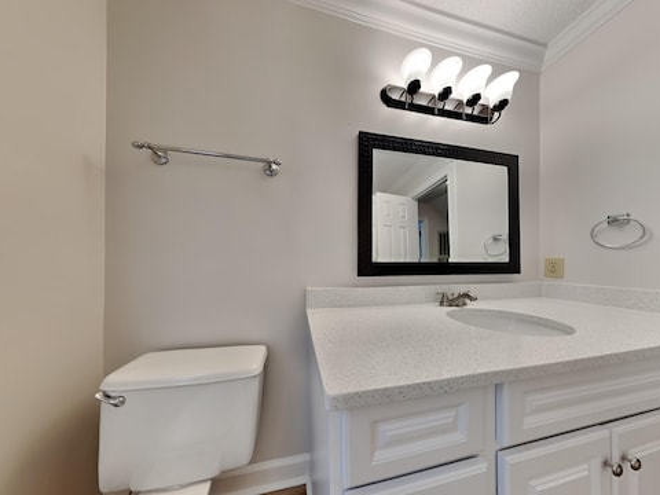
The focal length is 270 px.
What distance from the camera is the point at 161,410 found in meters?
0.69

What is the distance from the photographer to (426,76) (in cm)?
121

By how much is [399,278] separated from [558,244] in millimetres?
847

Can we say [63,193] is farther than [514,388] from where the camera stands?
Yes

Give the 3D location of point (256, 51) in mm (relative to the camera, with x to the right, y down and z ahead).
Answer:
(-287, -758, 1022)

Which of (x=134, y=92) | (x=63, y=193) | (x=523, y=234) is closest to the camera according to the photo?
(x=63, y=193)

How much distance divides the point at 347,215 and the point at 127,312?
0.87m

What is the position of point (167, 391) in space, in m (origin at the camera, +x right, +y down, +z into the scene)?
(-0.43, 0.38, 0.69)

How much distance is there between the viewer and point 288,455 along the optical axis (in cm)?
102

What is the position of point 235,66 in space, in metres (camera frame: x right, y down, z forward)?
(-0.36, -0.68, 1.00)

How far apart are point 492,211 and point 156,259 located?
4.87 feet

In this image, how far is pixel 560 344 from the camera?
2.09 ft

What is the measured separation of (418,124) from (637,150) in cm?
83

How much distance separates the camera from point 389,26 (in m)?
1.17

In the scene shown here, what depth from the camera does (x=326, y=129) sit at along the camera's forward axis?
110 centimetres

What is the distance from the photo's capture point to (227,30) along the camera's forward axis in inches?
39.0

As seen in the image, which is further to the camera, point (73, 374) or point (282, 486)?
point (282, 486)

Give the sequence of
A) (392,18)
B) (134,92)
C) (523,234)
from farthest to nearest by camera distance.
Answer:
(523,234), (392,18), (134,92)

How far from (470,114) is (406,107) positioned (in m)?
0.33

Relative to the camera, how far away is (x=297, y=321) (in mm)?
1053

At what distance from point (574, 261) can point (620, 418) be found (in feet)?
2.84

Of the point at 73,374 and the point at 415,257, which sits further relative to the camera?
the point at 415,257

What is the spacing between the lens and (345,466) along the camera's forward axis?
0.44m
